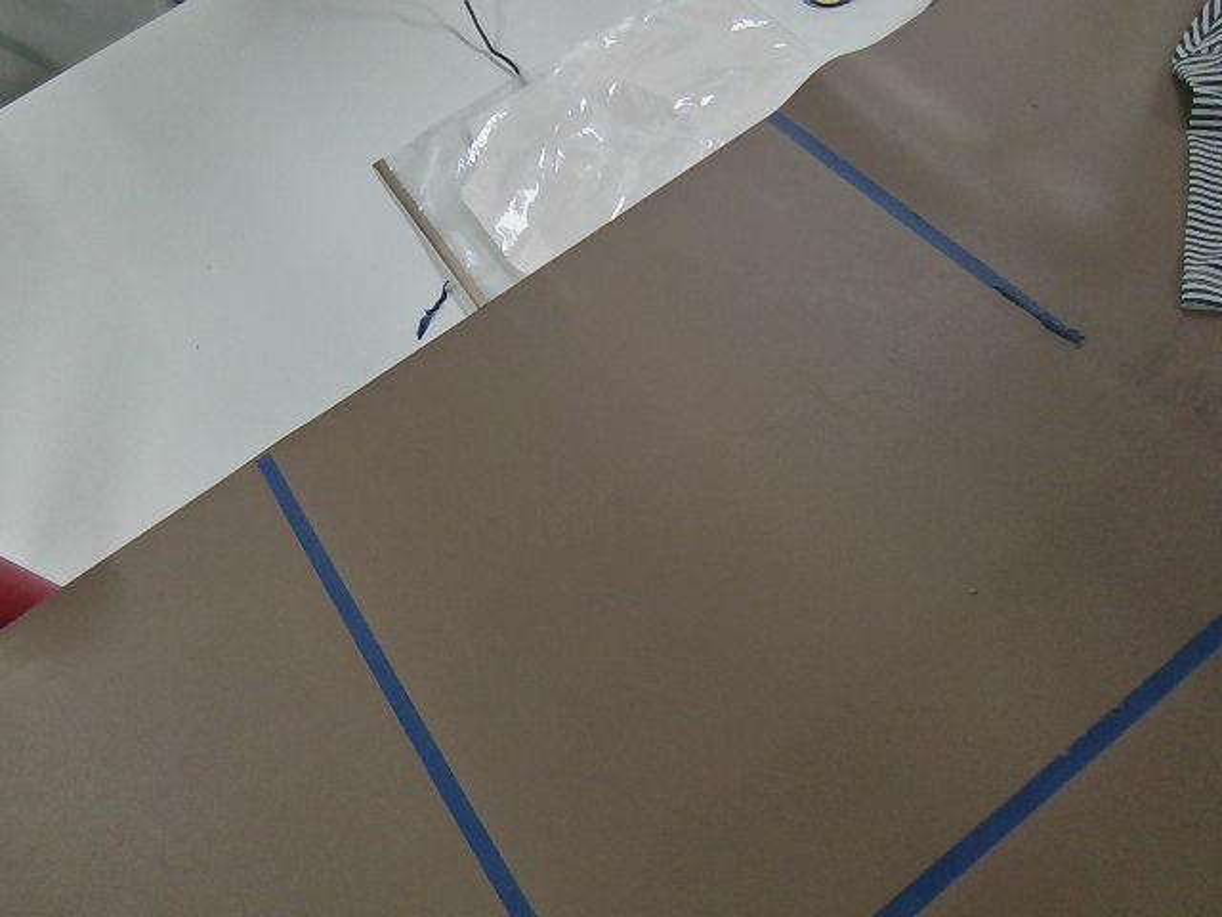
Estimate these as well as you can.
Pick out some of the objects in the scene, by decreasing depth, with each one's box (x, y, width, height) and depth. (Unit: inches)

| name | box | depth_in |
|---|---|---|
| clear plastic bag | [386, 0, 425, 304] | 29.9 |
| blue tape strip | [769, 113, 316, 231] | 22.6 |
| red object | [0, 558, 57, 69] | 22.4 |
| striped cloth | [1172, 0, 50, 311] | 21.8 |

